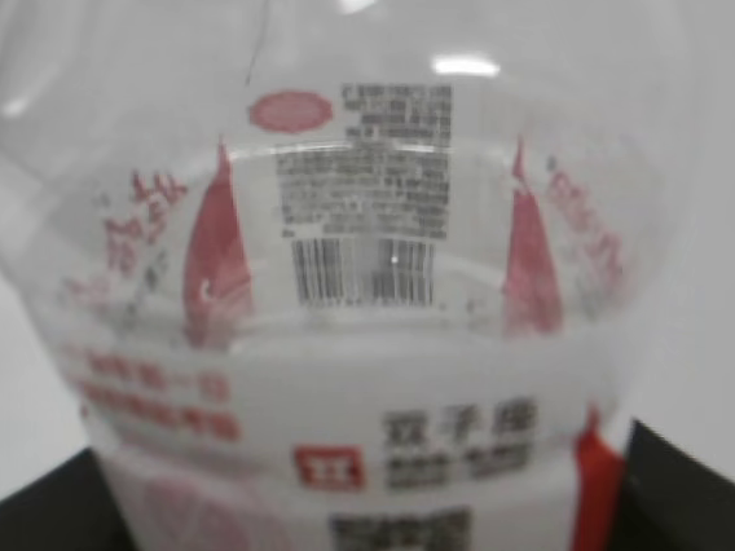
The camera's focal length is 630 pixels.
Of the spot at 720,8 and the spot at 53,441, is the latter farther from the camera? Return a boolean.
true
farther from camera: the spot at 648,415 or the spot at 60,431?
spot at 60,431
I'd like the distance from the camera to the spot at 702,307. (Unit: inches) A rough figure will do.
11
